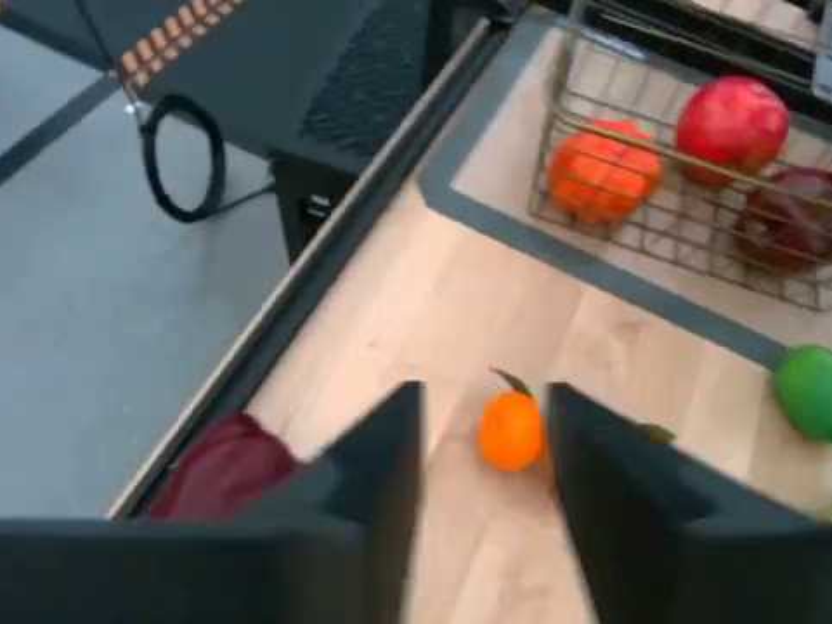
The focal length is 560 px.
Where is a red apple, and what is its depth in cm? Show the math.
Pixel: (734, 122)
Opposite edges: (684, 105), (786, 139)
Span in the image = sqrt((786 - 684)^2 + (139 - 105)^2) = 108 px
Actual span: about 8.0 cm
Depth = focal length * actual span / span in the image = 560 * 8.0 / 108 = 41.5 cm
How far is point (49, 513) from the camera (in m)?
1.053
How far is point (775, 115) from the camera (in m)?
0.422
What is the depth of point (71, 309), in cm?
125.2
